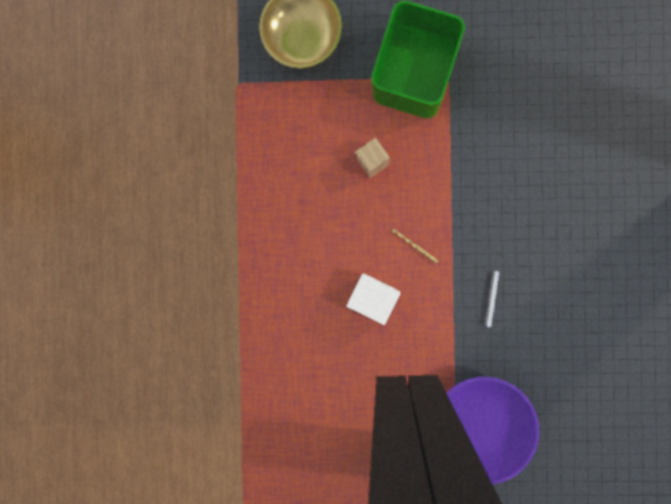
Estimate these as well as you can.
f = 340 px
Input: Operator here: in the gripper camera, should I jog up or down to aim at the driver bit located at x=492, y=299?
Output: Up, in the image.
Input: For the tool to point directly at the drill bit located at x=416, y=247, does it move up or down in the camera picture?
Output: Needs to go up.
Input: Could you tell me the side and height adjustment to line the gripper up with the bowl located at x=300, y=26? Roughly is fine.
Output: 4 inches to the left and 13 inches up to line up with the bowl located at x=300, y=26.
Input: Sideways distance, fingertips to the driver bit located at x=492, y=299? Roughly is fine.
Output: Estimate: 5 inches to the right.
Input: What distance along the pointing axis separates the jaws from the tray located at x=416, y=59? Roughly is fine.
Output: About 11 inches, forward only.
